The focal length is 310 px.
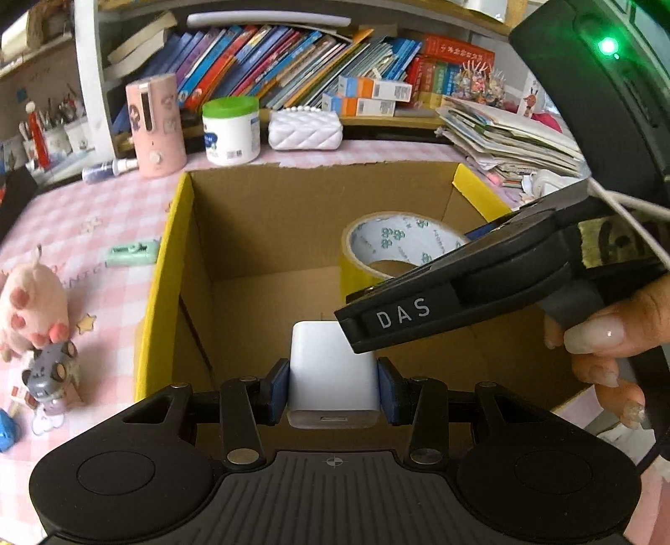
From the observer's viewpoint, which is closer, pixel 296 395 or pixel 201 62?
pixel 296 395

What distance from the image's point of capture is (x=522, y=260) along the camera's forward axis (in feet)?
0.24

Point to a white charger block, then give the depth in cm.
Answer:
(333, 373), 13.2 cm

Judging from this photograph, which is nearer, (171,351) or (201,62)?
(171,351)

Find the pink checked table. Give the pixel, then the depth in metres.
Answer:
(84, 235), 0.325 metres

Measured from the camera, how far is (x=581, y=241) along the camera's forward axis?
2.85 inches

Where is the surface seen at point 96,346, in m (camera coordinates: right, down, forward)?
(-0.225, 0.052, 0.225)

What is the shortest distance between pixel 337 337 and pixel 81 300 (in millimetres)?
299

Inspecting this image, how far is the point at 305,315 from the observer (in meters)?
0.28

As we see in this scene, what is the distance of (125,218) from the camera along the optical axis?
354mm

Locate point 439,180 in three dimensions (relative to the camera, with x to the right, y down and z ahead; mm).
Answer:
(96, -102, 268)

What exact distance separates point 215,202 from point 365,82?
479mm

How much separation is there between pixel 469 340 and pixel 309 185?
199mm

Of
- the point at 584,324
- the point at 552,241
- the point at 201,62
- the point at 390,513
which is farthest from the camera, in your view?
the point at 201,62

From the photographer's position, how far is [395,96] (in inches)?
22.06

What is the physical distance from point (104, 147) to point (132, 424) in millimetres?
594

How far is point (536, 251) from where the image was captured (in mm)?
72

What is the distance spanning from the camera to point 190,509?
42 mm

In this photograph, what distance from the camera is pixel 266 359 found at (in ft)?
0.80

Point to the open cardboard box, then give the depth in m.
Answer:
[268, 218], 0.255 m
